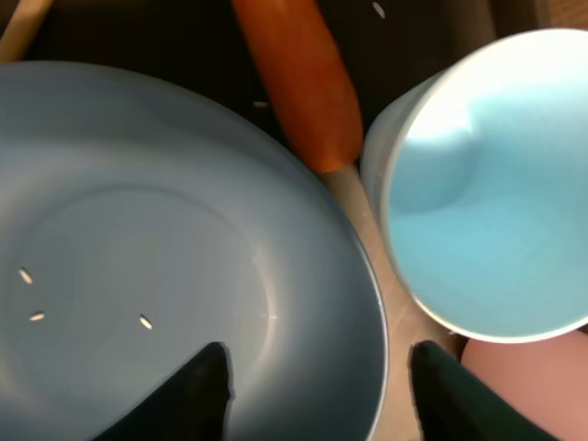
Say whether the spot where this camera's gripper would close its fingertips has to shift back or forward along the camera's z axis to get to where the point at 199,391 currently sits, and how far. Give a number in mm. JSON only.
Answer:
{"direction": "back", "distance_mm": 21}

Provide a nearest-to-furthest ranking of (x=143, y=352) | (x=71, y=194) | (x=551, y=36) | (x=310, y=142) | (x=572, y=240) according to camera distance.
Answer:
(x=551, y=36)
(x=572, y=240)
(x=310, y=142)
(x=71, y=194)
(x=143, y=352)

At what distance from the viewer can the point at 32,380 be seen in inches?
7.57

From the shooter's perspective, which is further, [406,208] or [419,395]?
[406,208]

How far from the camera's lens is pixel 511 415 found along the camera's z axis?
2.28 inches

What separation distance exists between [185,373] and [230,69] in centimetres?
12.0

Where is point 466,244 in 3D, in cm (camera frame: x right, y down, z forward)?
(6.4, 0.9, 14.4)

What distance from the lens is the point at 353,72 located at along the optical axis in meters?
0.159

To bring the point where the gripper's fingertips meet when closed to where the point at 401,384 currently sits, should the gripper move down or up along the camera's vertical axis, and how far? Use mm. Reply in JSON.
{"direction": "down", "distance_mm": 49}

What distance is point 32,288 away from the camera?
180mm

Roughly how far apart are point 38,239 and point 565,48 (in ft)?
0.646

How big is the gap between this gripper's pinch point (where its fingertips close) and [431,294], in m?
0.036

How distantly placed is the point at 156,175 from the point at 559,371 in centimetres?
17.0

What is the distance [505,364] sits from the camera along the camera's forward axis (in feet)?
0.524

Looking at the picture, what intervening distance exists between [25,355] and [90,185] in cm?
8.9

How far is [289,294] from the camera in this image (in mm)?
178

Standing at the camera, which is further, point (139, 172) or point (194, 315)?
point (194, 315)

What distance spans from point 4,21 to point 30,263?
0.095 meters

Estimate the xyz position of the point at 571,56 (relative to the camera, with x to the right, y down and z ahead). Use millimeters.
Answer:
(68, -40, 92)

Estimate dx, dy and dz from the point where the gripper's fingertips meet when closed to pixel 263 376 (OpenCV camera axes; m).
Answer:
(-0.020, 0.041, 0.095)

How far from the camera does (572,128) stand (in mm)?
113

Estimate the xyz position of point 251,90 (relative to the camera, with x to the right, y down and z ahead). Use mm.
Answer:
(-17, -52, 161)

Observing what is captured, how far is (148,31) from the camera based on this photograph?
154 mm

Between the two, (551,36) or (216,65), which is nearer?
(551,36)

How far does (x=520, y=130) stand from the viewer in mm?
137

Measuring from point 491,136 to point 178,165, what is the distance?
0.126 meters

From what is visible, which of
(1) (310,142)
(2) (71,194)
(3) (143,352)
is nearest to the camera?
(1) (310,142)
